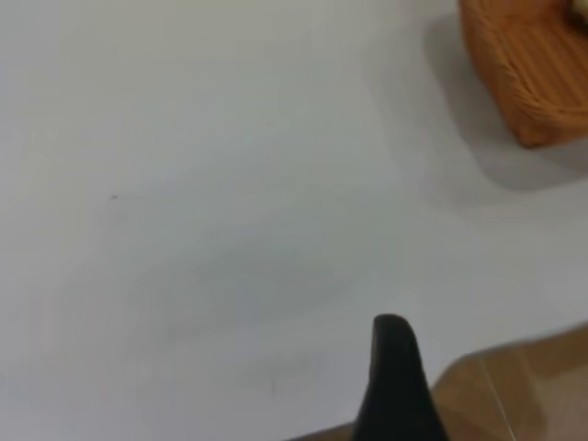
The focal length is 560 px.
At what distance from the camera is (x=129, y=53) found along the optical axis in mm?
561

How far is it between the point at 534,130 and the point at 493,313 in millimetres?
146

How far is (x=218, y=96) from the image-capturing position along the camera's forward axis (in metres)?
0.527

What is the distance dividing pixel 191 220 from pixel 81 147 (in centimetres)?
13.3

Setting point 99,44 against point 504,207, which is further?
point 99,44

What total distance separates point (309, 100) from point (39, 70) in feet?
0.882

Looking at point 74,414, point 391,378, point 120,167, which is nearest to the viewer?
point 391,378

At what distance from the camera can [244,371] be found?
39.6 cm

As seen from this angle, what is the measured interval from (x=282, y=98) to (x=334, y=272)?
0.602 ft

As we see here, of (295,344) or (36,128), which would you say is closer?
(295,344)

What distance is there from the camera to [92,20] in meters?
0.589

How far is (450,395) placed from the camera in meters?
0.379

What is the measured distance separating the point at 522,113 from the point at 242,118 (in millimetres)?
236

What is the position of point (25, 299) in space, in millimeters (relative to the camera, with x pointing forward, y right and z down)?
(435, -211, 56)

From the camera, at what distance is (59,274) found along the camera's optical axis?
444 millimetres

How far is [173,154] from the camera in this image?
496mm

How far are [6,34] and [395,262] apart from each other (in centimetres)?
46.3

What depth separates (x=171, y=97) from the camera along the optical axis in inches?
20.85

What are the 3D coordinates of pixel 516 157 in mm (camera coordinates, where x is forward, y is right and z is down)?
(471, 180, -57)

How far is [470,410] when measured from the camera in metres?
0.374

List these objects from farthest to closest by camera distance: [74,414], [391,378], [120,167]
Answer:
[120,167] > [74,414] > [391,378]

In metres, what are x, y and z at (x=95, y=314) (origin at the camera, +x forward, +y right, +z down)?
(0.425, -0.154, 0.066)
